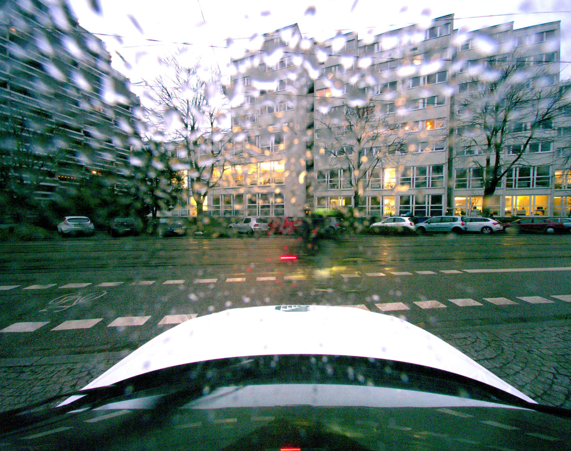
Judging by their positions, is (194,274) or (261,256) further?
(261,256)

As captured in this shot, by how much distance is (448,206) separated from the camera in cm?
3084

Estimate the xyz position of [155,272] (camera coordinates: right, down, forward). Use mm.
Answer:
(-3626, 1277, 5765)

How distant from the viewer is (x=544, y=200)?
28.5 meters

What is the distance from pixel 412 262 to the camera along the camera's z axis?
6.69 meters

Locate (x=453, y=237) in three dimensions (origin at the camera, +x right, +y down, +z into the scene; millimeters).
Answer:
(11433, 894, 14940)

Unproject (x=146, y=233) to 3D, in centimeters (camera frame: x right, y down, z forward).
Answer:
(-1211, 78, 1806)

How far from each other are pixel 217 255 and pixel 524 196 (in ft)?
146

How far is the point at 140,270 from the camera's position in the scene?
19.5 ft

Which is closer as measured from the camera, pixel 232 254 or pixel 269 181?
pixel 232 254

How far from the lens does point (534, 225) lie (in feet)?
64.5

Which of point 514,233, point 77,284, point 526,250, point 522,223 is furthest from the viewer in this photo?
point 522,223

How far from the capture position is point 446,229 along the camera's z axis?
18235 mm

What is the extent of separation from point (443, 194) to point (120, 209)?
37208 mm

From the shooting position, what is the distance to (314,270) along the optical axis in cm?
410

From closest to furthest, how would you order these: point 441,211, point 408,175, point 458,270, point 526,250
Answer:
point 458,270, point 526,250, point 441,211, point 408,175

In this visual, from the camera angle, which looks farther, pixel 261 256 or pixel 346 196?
pixel 346 196

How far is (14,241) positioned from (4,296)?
589 inches

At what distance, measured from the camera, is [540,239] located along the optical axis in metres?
12.9

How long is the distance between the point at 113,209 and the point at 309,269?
81.7 feet

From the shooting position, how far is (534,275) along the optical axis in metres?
5.35

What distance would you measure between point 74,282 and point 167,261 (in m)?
2.13

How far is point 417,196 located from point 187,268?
3405cm
